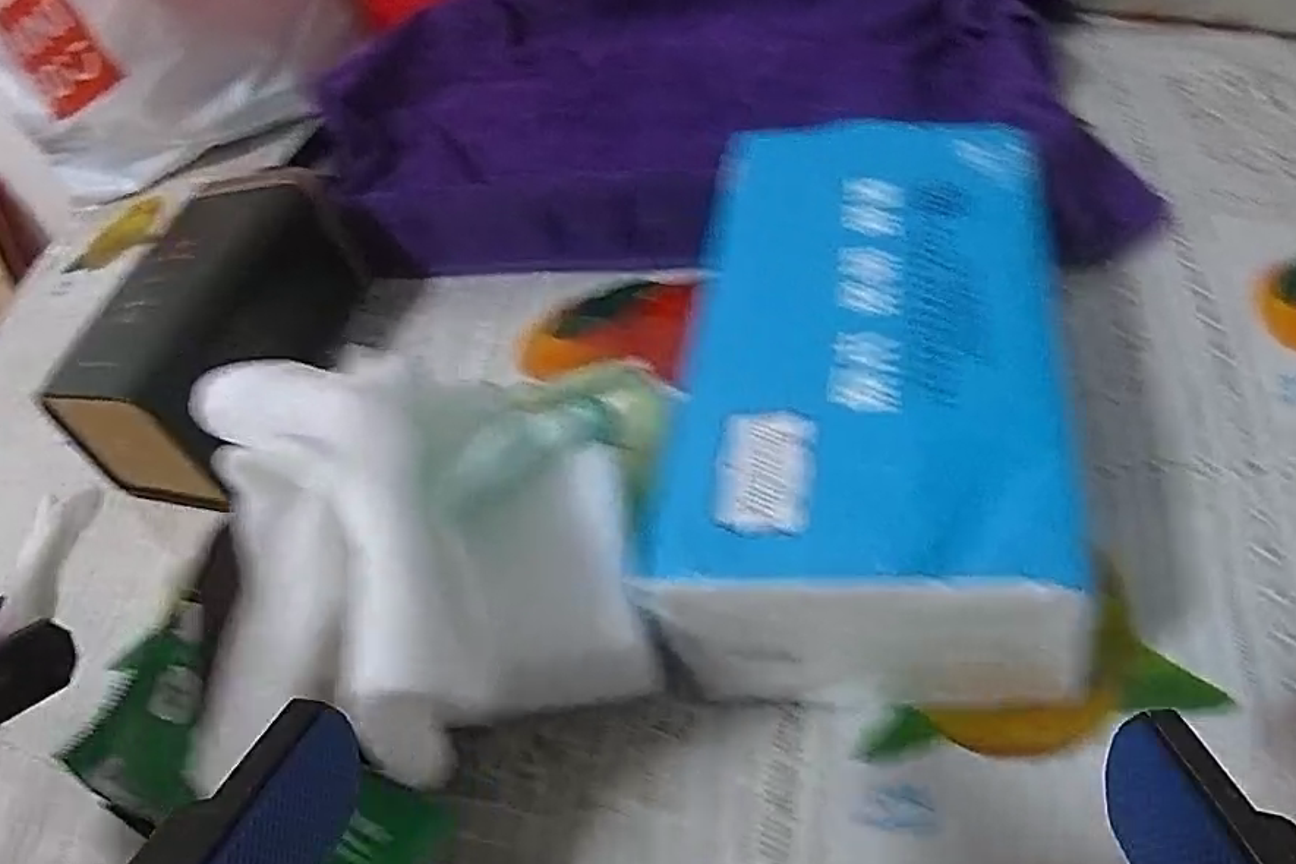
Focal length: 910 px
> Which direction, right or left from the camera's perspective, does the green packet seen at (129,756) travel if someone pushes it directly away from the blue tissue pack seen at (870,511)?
left
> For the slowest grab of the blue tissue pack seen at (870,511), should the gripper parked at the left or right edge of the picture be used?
left
